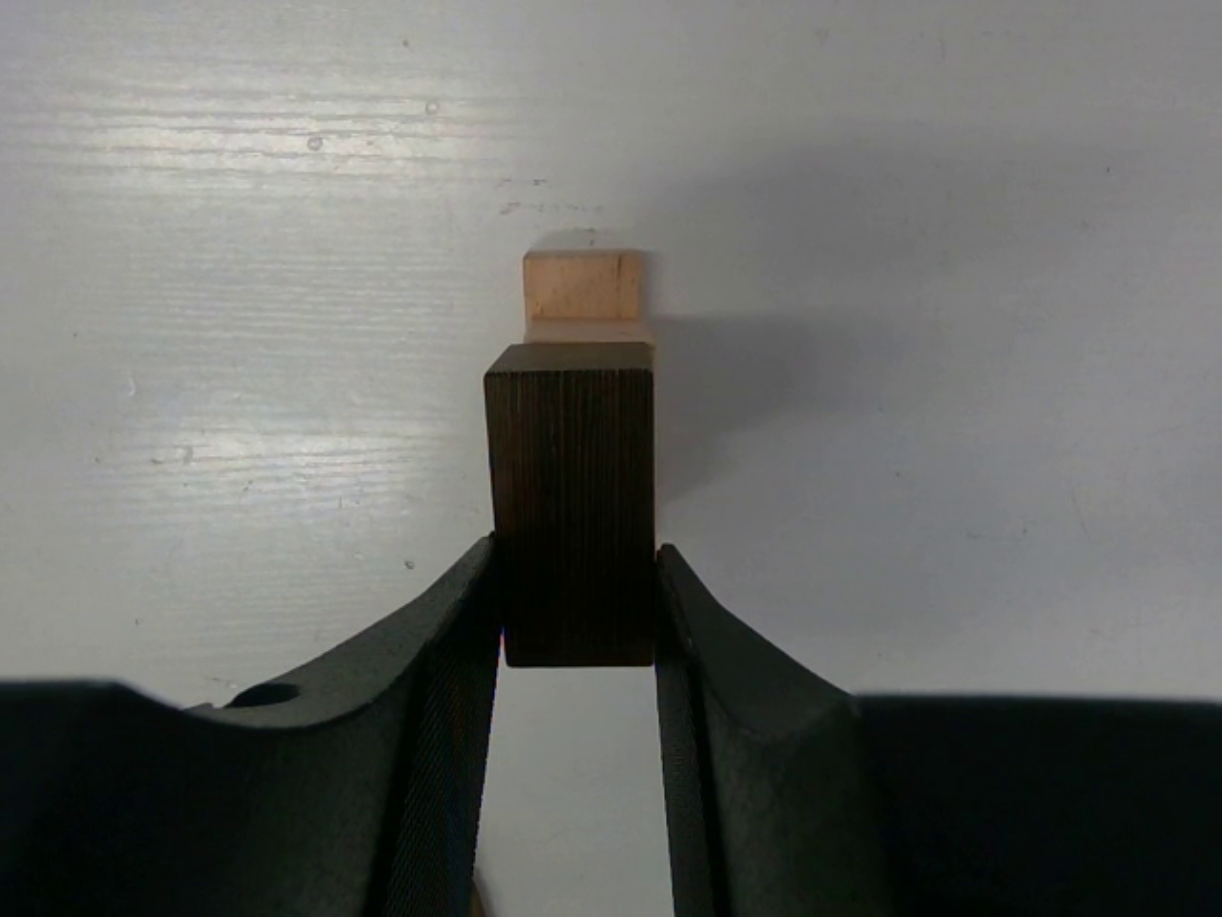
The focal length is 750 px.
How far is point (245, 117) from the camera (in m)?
0.187
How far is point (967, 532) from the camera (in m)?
0.234
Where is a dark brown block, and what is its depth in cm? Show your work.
Pixel: (569, 405)
Edges: (495, 506), (653, 503)
Size in the image = √((653 - 495)² + (506 - 503)²) = 158 px
Real size ≈ 2.8 cm
Distance from the camera = focal length × real size / size in the image = 750 × 2.8 / 158 = 13.3 cm
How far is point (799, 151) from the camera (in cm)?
19.4
